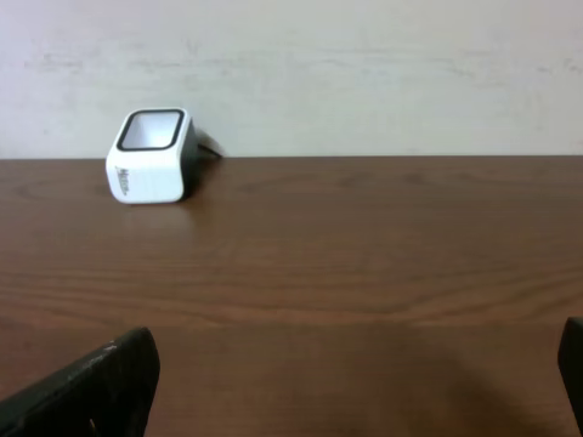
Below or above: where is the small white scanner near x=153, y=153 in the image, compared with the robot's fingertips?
Above.
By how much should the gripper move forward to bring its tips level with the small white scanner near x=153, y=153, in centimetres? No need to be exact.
38 cm.
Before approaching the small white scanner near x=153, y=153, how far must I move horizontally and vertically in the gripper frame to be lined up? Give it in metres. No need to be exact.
0.24 m to the left, 0.05 m down.
